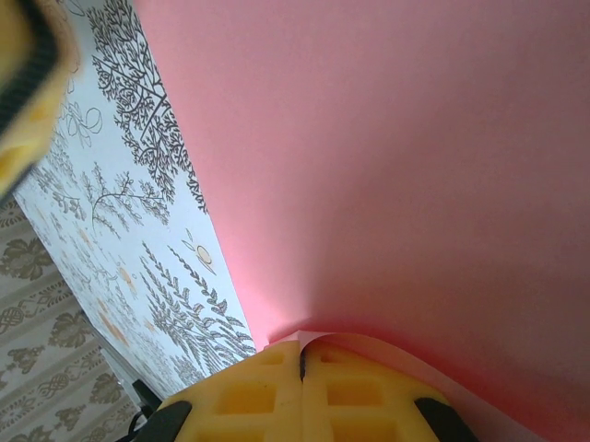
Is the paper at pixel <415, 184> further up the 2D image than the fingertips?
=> yes
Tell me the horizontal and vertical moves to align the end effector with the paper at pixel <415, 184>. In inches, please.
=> 0.7 inches to the right, 2.1 inches up
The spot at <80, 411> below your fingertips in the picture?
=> yes
